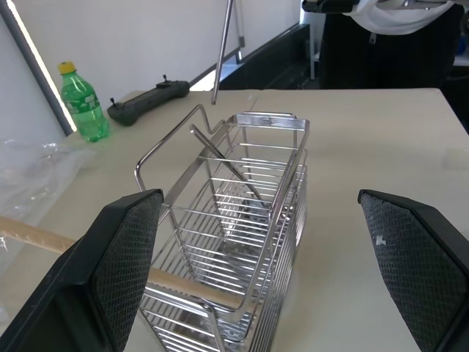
The green bottle at (83, 102) — how wide is it in reality? Report lengths in centimeters. Answer: The green bottle at (83, 102): about 6.2 centimetres.
Figure out whether the thin metal rod at (212, 149) or the black handset at (150, 99) is nearer the camera. Answer: The thin metal rod, I think.
